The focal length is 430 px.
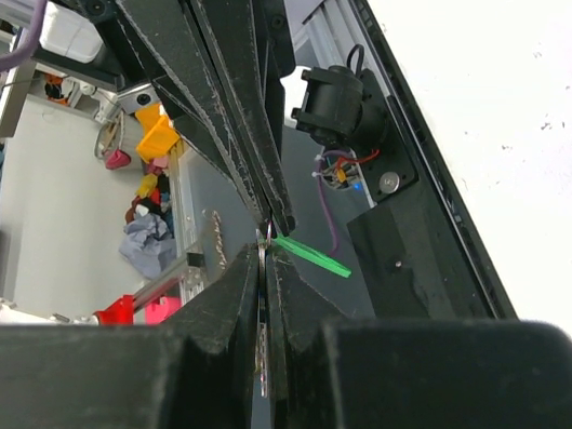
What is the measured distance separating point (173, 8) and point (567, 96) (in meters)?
0.445

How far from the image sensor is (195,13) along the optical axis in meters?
0.131

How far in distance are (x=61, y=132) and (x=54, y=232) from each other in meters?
0.787

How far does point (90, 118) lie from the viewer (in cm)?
298.6

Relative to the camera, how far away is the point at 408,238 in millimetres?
533

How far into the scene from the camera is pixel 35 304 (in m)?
2.123

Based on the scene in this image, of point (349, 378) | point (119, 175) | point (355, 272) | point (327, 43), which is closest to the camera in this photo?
point (349, 378)

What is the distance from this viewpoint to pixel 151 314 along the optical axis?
3.110ft

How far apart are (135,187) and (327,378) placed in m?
3.065

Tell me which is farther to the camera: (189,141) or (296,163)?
(296,163)

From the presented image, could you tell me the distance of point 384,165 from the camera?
0.573 m

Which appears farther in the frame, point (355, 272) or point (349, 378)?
point (355, 272)

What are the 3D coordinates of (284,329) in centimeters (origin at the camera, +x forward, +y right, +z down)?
(7.6, 0.0, 2.0)

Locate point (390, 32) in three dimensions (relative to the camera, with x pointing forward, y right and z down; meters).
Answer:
(0.614, 0.153, -0.265)

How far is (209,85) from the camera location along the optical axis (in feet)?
0.429

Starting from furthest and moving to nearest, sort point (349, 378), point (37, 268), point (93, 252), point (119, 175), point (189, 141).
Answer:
point (119, 175), point (93, 252), point (37, 268), point (189, 141), point (349, 378)

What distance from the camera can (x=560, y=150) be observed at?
42.7 cm

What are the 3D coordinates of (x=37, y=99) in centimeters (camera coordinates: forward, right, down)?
(277.2, -168.6, -77.6)

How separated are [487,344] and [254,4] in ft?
0.496

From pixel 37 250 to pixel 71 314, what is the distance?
16.09 inches

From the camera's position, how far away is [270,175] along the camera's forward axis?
0.440 feet

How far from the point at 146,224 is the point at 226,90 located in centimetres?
254.7

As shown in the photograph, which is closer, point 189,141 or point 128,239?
point 189,141
